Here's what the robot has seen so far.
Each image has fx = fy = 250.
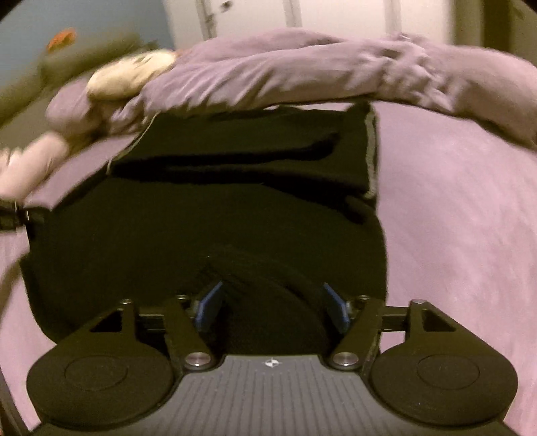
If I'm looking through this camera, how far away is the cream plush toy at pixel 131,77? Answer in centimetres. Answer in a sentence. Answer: The camera is 55.2 cm from the cream plush toy at pixel 131,77.
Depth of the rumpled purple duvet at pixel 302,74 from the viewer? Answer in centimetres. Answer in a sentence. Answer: It's roughly 48.7 cm from the lens.
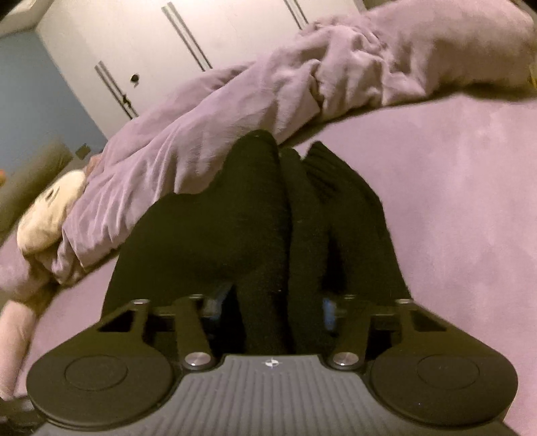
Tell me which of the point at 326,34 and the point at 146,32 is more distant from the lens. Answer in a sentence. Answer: I'd go with the point at 146,32.
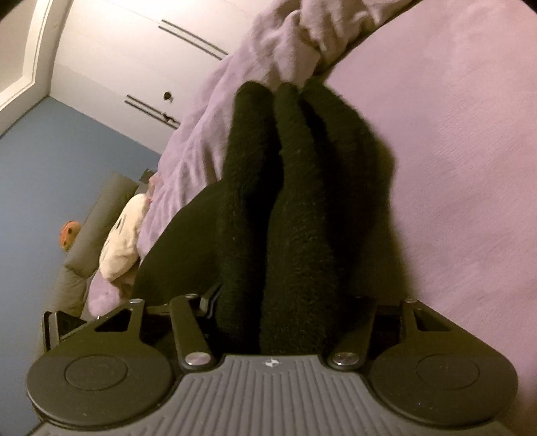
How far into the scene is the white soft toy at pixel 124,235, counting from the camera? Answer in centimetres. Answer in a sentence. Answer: The white soft toy at pixel 124,235 sits about 62.6 cm away.
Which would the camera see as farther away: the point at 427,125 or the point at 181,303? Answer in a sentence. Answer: That's the point at 427,125.
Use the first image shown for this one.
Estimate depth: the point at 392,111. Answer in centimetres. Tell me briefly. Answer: Looks like 44.3 cm.
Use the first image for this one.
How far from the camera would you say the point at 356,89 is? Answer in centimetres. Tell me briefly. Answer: 48.8 cm or so.
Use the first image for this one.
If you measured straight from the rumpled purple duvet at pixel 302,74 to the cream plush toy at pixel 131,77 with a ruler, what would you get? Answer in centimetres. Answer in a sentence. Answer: I'd say 49.4 cm.
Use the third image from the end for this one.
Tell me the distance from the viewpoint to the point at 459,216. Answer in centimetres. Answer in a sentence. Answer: It's about 22.6 cm away.
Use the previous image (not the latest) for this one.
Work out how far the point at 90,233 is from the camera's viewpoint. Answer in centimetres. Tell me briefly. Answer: Roughly 43.8 cm.
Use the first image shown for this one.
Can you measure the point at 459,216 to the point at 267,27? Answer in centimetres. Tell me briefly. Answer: About 213.1 cm apart.
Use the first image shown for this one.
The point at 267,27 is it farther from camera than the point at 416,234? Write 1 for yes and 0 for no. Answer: 1
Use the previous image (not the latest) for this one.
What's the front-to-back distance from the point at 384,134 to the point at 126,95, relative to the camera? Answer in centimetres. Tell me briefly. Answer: Estimated 134.2 cm.
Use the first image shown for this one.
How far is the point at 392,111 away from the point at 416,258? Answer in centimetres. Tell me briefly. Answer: Approximately 38.3 cm.
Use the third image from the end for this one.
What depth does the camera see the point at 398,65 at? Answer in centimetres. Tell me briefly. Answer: 43.4 cm or so.
